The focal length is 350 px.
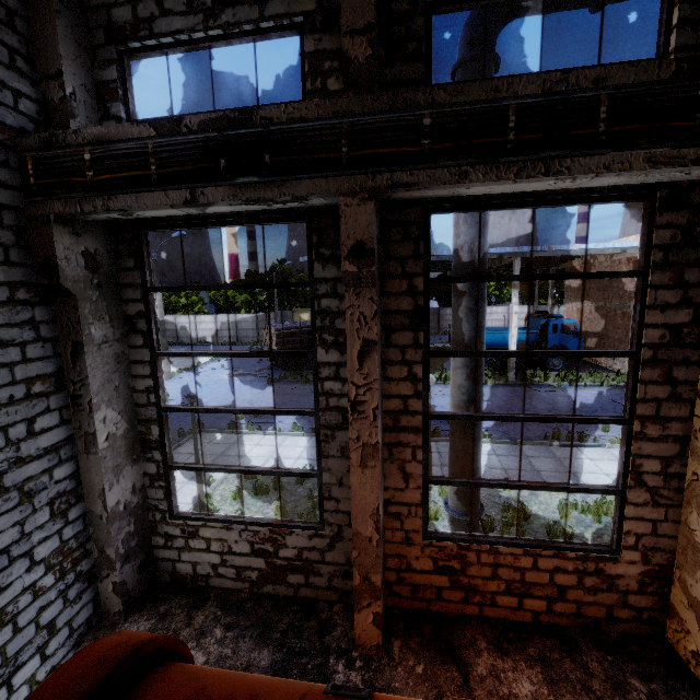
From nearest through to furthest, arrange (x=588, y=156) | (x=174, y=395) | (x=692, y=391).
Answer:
(x=588, y=156)
(x=692, y=391)
(x=174, y=395)

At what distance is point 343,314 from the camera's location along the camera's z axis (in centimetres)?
527

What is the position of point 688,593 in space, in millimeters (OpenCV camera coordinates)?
(4677, 3362, 4836)

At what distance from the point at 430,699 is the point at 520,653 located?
5.01ft

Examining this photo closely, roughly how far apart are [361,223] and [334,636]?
614 cm

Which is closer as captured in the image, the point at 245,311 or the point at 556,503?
the point at 556,503

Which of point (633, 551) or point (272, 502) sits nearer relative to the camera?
point (633, 551)

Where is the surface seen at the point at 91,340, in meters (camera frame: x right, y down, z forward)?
(-3.88, -0.14, 5.25)

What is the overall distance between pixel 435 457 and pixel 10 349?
37.4 ft

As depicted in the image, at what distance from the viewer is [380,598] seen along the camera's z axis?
502cm

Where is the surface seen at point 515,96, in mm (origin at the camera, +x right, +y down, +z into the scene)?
(1730, -2644, 3654)

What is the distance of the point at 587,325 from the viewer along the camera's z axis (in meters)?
28.0

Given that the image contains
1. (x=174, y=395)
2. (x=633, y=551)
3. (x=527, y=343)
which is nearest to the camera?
(x=633, y=551)

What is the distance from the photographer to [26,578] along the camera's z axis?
15.5 feet

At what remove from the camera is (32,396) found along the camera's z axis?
15.8 feet

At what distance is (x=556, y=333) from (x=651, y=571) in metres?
21.9

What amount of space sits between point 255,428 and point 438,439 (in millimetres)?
7884

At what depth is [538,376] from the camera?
23.3m

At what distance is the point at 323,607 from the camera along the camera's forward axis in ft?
19.7

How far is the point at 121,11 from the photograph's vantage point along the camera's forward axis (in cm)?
508

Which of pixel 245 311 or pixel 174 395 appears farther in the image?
pixel 245 311

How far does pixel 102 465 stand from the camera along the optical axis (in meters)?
5.44

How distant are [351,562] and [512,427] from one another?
11.3 metres
